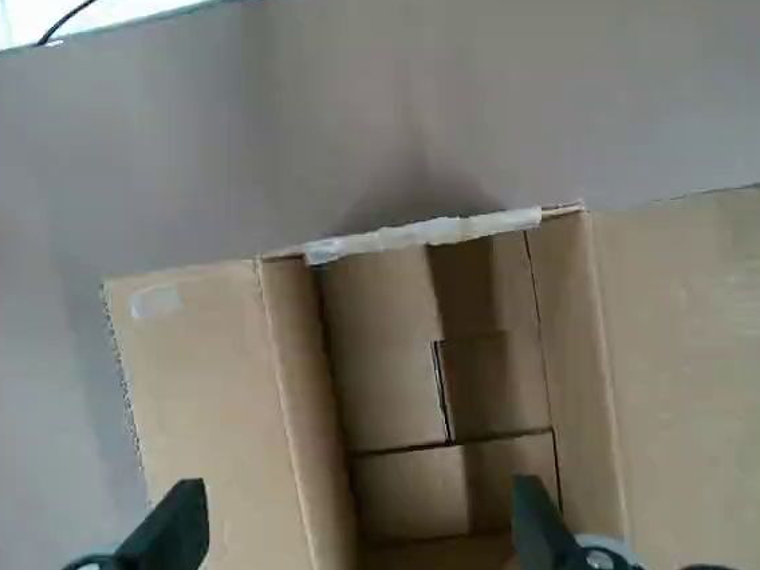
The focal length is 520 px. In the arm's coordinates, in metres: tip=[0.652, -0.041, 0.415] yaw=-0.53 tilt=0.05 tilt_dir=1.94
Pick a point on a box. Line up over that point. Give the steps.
Box: pixel (357, 389)
Where the gripper would land: (401, 315)
Offset right in the image ~ -0.049 m
Offset up in the image ~ -0.082 m
Image right, in the arm's axes = (cos(yaw), sin(yaw)) = (cos(-0.53), sin(-0.53)) = (0.863, -0.506)
Image up, in the arm's axes = (-sin(yaw), cos(yaw)) = (0.506, 0.863)
Move = offset right * image right + offset up * image up = -0.049 * (0.863, -0.506) + (-0.082) * (0.506, 0.863) = (-0.084, -0.046) m
New position = tip + move = (0.652, -0.041) + (-0.084, -0.046) = (0.568, -0.087) m
Length of the move = sqrt((-0.084)**2 + (-0.046)**2) = 0.096 m
Lined up already (within 0.02 m)? 0.096 >= 0.02, so no
